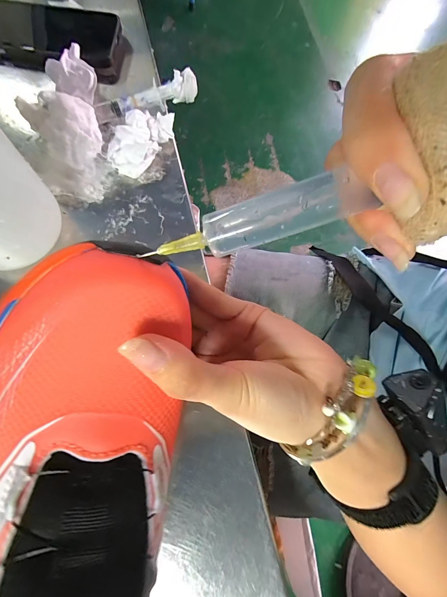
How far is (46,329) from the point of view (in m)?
0.105

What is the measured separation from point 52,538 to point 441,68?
17.7 cm

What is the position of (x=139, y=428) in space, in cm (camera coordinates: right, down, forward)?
(-3.5, 5.4, 11.6)

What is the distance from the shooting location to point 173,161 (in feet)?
0.994

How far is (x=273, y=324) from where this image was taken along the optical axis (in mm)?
167

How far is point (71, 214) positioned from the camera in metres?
0.278

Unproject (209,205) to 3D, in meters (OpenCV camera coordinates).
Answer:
(-0.054, -0.368, 1.116)

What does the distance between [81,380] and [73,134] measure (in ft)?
0.814

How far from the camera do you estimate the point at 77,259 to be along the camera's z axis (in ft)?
0.371

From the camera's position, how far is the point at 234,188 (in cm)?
115.0

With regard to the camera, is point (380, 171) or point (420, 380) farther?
point (420, 380)

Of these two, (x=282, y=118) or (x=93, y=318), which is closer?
(x=93, y=318)

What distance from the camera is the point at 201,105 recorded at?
47.69 inches

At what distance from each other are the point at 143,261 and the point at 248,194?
1126 mm

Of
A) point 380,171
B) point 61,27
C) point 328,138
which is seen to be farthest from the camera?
point 328,138

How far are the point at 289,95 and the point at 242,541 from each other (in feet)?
5.217

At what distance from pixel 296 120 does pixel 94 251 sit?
4.874 feet

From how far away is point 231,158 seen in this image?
4.005ft

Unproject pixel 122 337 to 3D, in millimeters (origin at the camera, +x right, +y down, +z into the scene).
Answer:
(-40, 16, 111)

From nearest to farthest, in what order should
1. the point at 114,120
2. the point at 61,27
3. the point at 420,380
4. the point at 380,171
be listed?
the point at 380,171, the point at 420,380, the point at 114,120, the point at 61,27

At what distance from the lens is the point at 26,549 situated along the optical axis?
95mm

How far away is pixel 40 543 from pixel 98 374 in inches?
2.23

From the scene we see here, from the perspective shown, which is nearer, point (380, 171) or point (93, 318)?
point (380, 171)
